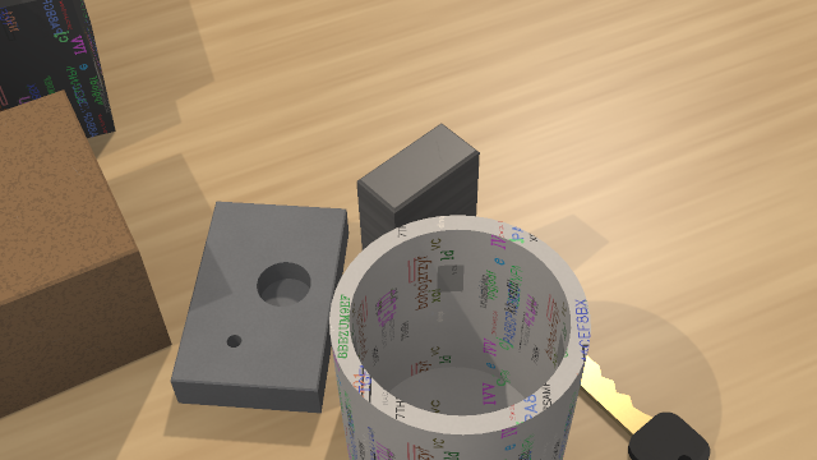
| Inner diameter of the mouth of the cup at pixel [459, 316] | 2.1 inches |
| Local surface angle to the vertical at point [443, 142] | 90° |
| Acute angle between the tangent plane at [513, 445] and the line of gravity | 0° |
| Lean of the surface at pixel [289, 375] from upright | 90° |
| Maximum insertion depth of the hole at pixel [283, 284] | 0.3 inches |
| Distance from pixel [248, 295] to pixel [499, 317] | 3.1 inches |
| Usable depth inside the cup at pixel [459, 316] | 2.6 inches |
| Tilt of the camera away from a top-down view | 38° |
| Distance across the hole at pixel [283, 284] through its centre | 0.7 inches |
